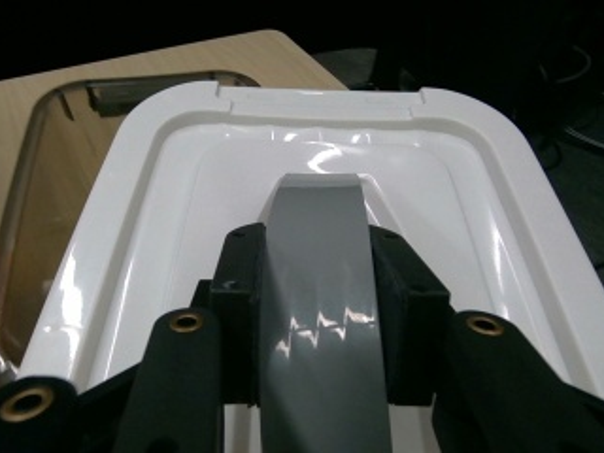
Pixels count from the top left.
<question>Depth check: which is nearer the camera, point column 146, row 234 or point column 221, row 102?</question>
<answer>Point column 146, row 234.</answer>
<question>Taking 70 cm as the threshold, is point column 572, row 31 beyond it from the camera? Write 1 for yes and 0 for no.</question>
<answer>1</answer>
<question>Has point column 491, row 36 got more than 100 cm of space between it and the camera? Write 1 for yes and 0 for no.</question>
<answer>1</answer>
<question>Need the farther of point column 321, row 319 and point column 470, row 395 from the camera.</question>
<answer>Point column 321, row 319.</answer>
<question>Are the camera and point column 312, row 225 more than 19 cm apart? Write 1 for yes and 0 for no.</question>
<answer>0</answer>
